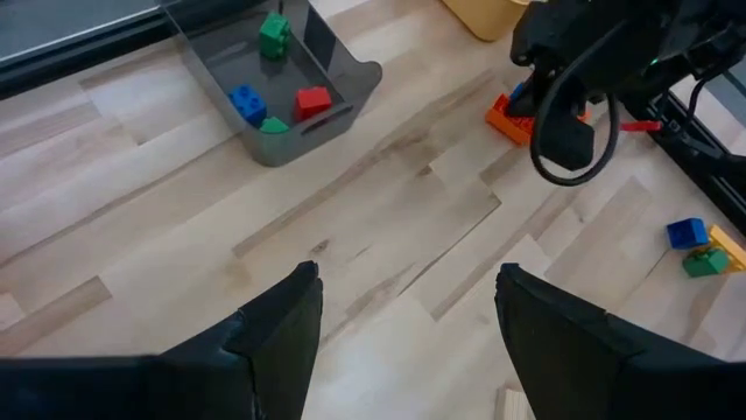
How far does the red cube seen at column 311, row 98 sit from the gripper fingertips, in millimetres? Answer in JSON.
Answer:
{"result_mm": 309}
